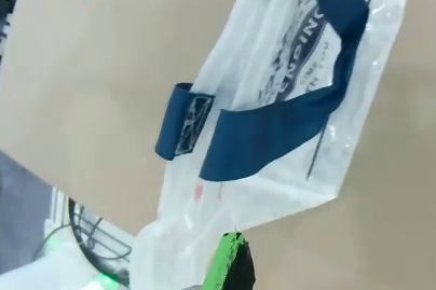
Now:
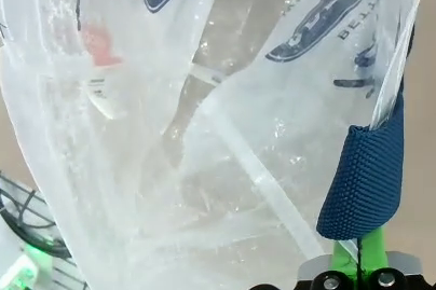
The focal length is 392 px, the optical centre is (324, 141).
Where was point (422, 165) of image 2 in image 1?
[365, 176]
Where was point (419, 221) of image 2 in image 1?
[370, 225]
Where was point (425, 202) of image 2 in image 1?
[373, 207]
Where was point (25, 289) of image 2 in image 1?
out of view
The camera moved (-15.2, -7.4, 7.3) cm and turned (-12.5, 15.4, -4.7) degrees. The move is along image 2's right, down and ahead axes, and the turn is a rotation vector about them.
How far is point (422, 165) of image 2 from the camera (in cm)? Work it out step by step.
Match in image 1: (365, 176)
Lens distortion: small
Without the rotation = (365, 176) rotated by (12.5, -15.4, 4.7) degrees = (259, 88)
Disparity in x = 259 - 422 = -163 px
Pixels from centre = 259 - 324 = -65 px
Depth = (focal length * move right - pixels from centre * move ahead) / disparity = (392 * (-15.2) - (-65) * 7.3) / (-163) = (-5958.4 - (-474.5)) / (-163) = -5483.9 / (-163) = 33.6 cm
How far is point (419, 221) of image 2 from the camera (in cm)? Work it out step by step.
Match in image 1: (370, 225)
Lens distortion: small
Without the rotation = (370, 225) rotated by (12.5, -15.4, 4.7) degrees = (260, 137)
Disparity in x = 260 - 419 = -159 px
Pixels from centre = 260 - 324 = -64 px
Depth = (focal length * move right - pixels from centre * move ahead) / disparity = (392 * (-15.2) - (-64) * 7.3) / (-159) = (-5958.4 - (-467.2)) / (-159) = -5491.2 / (-159) = 34.5 cm
